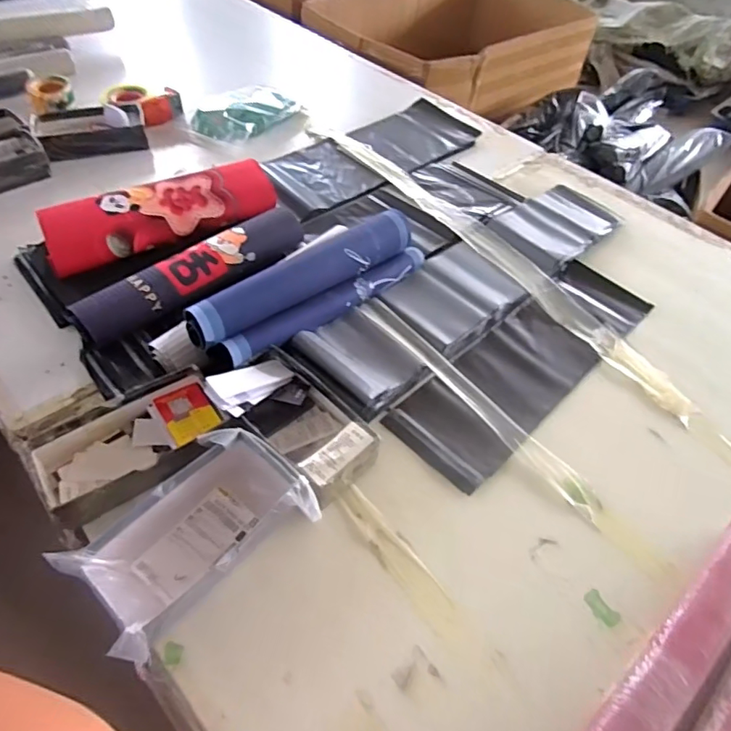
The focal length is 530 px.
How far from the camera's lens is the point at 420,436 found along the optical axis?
2.353 feet

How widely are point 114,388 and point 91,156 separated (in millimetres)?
630

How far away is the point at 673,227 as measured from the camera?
1.060 m

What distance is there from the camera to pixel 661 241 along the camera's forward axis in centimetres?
105.6

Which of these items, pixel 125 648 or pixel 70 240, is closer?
pixel 125 648

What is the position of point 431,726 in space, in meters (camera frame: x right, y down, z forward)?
(0.064, 0.350, 0.514)

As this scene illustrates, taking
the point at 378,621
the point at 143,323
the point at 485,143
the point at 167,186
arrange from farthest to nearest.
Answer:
the point at 485,143 > the point at 167,186 > the point at 143,323 > the point at 378,621

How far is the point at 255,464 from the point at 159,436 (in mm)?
138

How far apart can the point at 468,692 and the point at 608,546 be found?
242mm

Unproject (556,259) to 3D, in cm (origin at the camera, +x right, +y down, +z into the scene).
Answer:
(34.3, -19.0, 95.2)

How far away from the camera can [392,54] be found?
1.614 metres

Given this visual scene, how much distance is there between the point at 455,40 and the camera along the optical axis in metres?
2.237

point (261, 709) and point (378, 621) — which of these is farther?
point (378, 621)

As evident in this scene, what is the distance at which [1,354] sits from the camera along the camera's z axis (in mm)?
748

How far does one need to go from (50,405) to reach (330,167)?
71.7 cm

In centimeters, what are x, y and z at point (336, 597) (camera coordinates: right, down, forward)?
(-3.1, 25.5, 58.1)

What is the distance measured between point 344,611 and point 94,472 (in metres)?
0.352

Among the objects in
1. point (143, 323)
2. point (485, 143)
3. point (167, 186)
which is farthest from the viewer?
point (485, 143)

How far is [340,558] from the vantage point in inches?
23.88

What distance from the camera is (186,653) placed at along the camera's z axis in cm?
53.3

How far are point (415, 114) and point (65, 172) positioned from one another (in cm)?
80.6

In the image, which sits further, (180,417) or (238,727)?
(180,417)

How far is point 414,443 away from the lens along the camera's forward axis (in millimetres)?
712
